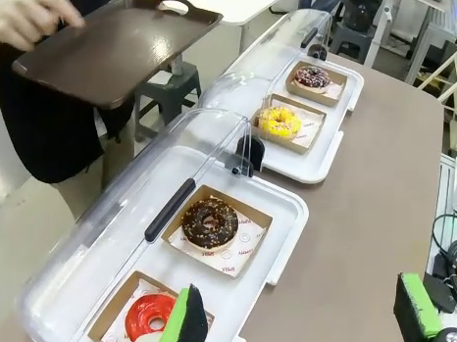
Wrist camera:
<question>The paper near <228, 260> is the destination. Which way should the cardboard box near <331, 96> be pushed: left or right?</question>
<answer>left</answer>
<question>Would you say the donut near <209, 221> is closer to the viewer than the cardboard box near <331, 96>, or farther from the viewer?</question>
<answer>closer</answer>
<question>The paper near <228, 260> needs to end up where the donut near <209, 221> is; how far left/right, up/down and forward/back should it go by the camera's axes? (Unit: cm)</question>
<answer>3.3 left; 6.2 up; 1.0 forward</answer>
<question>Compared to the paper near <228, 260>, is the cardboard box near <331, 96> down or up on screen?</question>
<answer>up</answer>
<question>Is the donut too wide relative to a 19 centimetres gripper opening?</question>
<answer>no</answer>
